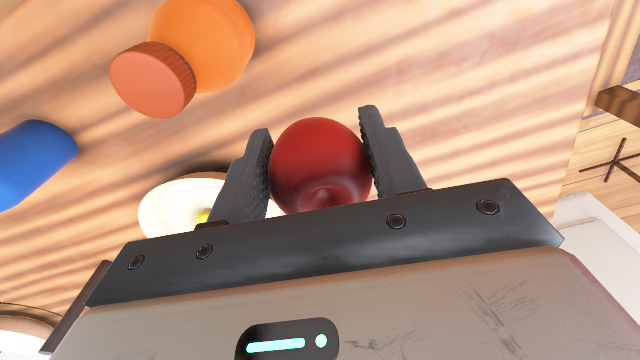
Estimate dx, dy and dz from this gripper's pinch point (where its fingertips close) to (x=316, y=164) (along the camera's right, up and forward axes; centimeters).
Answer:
(0.1, -2.3, -4.5)

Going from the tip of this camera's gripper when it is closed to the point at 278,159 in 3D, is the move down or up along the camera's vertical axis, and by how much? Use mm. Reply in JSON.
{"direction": "down", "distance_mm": 20}

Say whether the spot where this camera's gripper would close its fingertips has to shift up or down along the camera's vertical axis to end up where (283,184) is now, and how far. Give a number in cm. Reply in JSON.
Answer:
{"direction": "down", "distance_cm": 3.1}

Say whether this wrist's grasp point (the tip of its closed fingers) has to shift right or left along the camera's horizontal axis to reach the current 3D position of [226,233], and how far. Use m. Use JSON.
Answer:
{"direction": "left", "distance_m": 0.023}

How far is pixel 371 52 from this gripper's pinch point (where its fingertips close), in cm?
15.2

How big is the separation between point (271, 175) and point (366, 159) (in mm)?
45

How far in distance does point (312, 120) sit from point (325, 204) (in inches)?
1.64

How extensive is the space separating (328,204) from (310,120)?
42mm

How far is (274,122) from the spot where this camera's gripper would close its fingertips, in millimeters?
163

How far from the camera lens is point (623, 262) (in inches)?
46.15

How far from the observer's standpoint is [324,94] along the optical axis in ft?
0.912

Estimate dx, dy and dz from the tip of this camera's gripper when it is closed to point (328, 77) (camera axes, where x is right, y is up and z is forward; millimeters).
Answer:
(12, 81, 116)

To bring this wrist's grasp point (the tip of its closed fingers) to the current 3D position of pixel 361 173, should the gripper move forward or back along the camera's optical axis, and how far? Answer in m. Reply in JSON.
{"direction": "back", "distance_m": 0.039}

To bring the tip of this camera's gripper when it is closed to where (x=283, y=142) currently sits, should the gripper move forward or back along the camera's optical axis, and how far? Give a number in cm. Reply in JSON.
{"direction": "back", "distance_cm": 3.4}

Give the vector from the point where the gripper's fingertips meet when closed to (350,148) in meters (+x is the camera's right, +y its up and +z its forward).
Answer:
(0.016, -0.015, -0.041)

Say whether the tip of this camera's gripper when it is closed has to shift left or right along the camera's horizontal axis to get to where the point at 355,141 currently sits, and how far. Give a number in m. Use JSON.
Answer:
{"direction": "right", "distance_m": 0.019}

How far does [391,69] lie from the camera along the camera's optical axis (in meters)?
0.262

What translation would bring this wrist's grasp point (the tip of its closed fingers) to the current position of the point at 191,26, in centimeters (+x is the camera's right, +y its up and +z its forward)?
(-7.7, 6.7, 0.5)

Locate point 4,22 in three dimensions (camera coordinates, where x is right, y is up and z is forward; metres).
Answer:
(-0.287, 0.143, 0.225)

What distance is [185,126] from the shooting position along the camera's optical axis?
298mm
